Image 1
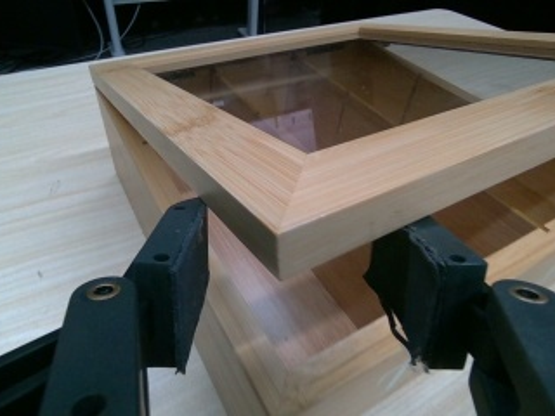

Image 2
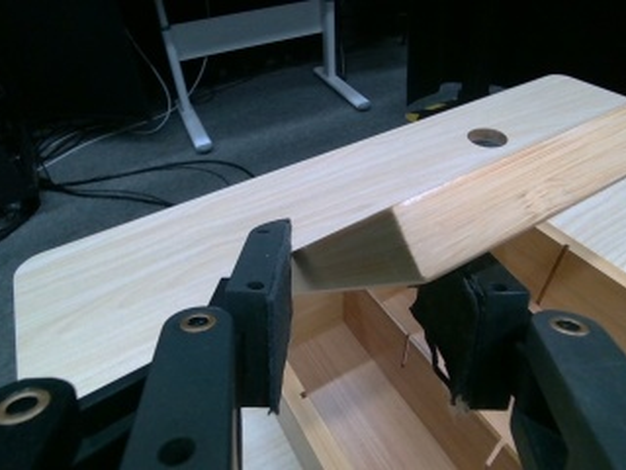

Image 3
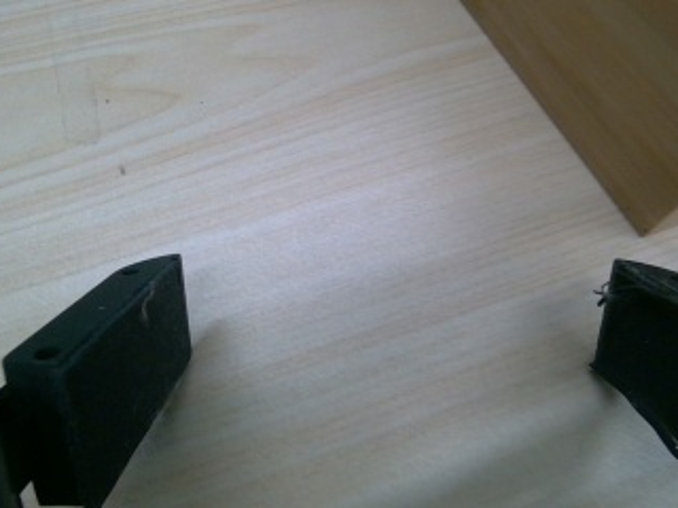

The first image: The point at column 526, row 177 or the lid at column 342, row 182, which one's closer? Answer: the lid at column 342, row 182
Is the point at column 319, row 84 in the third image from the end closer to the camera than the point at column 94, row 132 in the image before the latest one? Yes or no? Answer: yes
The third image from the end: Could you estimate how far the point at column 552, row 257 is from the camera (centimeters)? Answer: 17.3 cm
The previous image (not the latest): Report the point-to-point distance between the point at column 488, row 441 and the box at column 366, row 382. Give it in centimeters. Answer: 10.3 cm
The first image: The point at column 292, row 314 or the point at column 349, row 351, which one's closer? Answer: the point at column 349, row 351
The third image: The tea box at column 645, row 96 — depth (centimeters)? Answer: 9.6 cm
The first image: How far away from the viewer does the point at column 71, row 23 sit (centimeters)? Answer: 171.2 cm
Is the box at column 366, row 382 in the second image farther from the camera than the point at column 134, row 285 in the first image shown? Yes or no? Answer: yes
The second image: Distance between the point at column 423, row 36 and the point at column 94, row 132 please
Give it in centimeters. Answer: 152.5 cm
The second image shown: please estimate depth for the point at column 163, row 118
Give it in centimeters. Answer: 204.1 cm
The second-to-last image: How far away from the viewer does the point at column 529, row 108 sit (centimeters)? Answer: 60.0 cm
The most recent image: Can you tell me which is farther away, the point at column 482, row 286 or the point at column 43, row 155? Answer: the point at column 43, row 155
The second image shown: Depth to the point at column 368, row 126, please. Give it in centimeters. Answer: 188.9 cm
